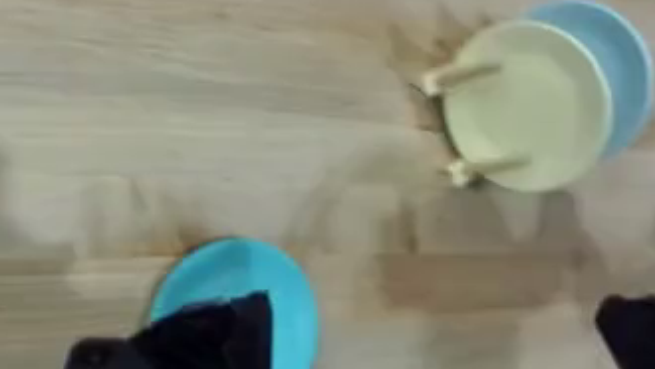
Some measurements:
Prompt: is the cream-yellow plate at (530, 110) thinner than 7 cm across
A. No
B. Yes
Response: A. No

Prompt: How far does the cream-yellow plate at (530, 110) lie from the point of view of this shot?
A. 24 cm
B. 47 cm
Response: B. 47 cm

